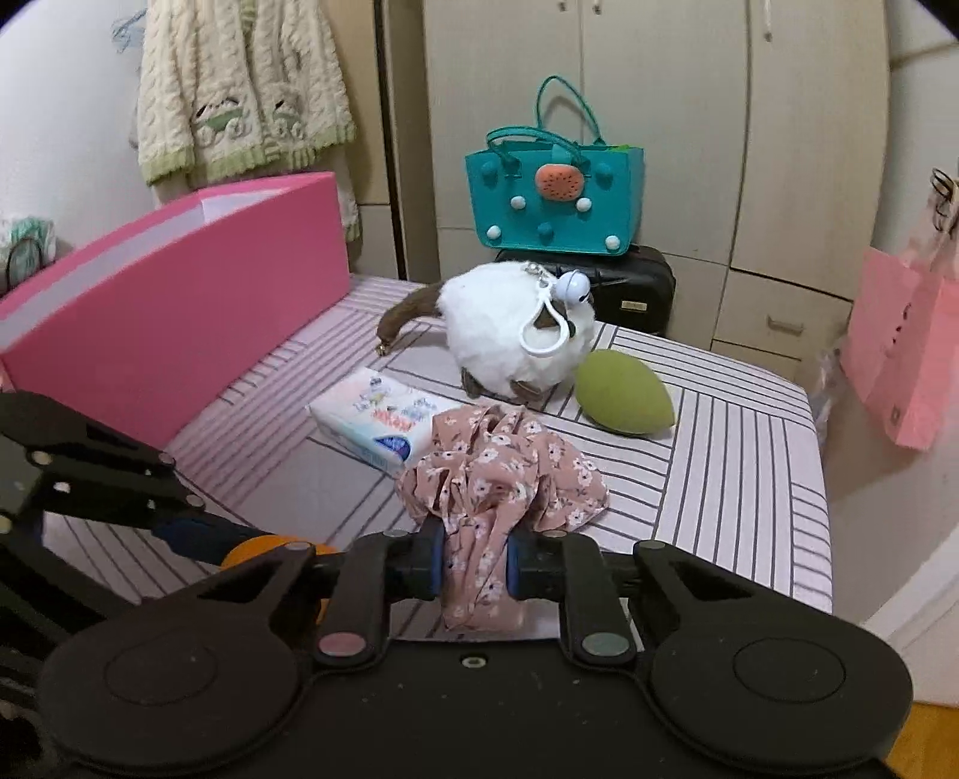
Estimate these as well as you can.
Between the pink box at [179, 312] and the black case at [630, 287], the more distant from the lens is the black case.
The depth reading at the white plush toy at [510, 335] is 221 millimetres.
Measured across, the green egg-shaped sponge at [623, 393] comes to 41 millimetres.
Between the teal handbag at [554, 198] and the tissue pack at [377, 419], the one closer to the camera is the tissue pack.
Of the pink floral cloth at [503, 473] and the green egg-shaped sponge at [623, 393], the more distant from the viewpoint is the green egg-shaped sponge.
